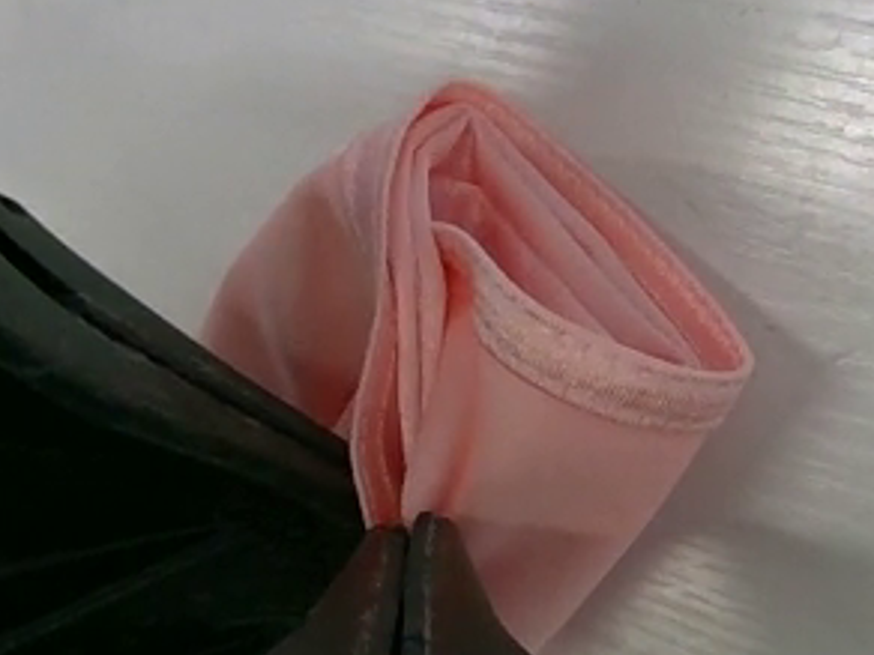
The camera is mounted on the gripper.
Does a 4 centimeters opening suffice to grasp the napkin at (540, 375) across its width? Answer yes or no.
no
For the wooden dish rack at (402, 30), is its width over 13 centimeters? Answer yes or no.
not in frame
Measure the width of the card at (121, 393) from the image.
no card in view
